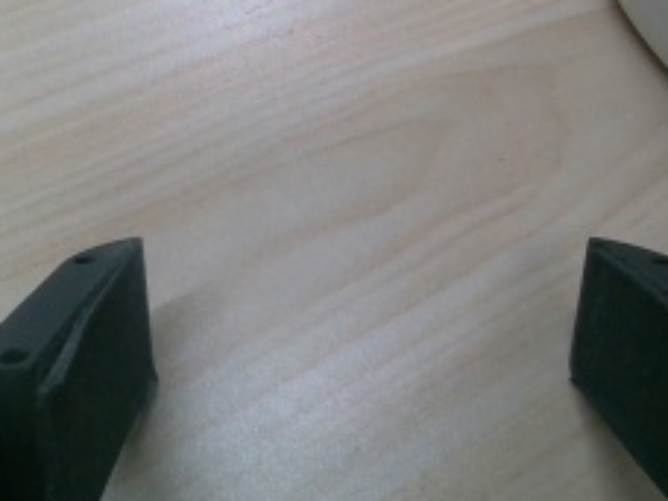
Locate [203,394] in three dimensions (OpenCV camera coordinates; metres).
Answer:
(-0.022, 0.025, 0.108)

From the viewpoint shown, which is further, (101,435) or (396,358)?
(396,358)

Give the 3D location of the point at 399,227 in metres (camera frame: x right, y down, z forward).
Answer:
(0.013, -0.005, 0.126)

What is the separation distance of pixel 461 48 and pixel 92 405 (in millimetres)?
118

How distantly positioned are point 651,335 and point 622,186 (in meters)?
0.062

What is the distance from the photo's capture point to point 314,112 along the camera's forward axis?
0.139m

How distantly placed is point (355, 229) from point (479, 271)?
0.081ft

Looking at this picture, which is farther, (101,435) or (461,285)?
(461,285)

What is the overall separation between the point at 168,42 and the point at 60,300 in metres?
0.091

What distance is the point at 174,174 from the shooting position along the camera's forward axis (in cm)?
12.9

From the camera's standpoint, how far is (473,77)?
147 millimetres

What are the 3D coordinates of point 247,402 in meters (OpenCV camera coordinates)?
(-0.015, 0.026, 0.108)

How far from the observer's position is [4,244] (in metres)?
0.119

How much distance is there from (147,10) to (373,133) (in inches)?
2.54

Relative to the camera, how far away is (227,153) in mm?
132

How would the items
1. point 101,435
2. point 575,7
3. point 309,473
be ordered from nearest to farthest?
point 101,435 → point 309,473 → point 575,7

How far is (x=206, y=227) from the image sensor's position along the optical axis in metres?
0.124

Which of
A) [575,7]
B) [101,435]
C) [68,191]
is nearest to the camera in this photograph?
[101,435]

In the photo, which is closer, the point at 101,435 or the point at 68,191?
the point at 101,435

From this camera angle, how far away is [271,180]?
0.130 metres

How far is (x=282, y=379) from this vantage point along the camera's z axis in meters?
0.110

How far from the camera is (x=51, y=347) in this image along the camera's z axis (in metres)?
0.066
